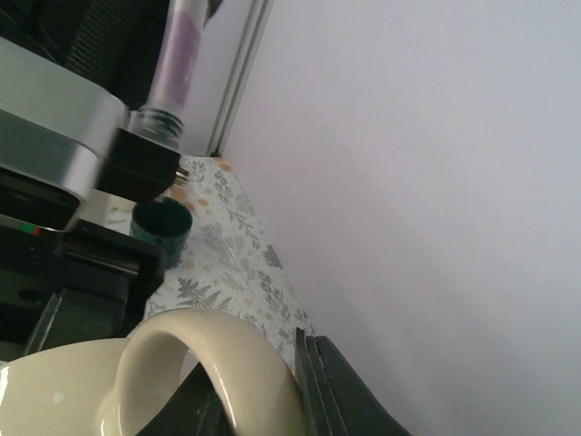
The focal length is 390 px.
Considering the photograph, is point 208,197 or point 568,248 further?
point 208,197

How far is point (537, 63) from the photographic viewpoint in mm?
362

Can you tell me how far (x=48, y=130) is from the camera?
69mm

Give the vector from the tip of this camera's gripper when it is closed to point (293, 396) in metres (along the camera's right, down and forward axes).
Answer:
(0.005, 0.000, -0.018)

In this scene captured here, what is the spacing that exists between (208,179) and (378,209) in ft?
1.375

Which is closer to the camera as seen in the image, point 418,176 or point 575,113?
point 575,113

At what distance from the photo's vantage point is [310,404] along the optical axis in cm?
6.8

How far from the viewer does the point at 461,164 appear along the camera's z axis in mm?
423

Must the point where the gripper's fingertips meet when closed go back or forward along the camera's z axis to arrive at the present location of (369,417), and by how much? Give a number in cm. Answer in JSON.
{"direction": "back", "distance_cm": 3.6}

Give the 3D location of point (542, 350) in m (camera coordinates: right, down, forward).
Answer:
(0.224, 0.118, 0.360)

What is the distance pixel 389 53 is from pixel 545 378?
0.390 meters

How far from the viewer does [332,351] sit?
3.27 inches

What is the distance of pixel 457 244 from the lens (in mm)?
426

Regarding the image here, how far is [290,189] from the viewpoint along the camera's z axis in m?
0.686

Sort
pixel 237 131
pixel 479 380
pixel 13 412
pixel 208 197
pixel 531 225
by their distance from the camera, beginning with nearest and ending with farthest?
pixel 13 412 < pixel 531 225 < pixel 479 380 < pixel 208 197 < pixel 237 131

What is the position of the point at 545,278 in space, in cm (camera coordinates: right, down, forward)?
(22.5, 5.3, 35.7)

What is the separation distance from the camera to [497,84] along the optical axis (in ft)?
1.284

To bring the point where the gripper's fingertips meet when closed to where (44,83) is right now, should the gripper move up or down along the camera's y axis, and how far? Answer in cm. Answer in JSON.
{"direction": "up", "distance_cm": 6.0}

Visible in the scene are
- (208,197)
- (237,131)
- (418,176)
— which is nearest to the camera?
(418,176)

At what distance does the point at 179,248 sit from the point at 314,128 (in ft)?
0.929

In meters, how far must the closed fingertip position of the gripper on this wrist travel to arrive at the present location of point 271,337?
0.521

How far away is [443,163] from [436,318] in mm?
173

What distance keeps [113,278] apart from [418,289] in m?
0.408

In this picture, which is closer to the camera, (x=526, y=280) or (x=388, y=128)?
(x=526, y=280)

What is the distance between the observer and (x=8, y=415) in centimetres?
9.0

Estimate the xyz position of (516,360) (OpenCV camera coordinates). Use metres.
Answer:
(0.213, 0.134, 0.378)
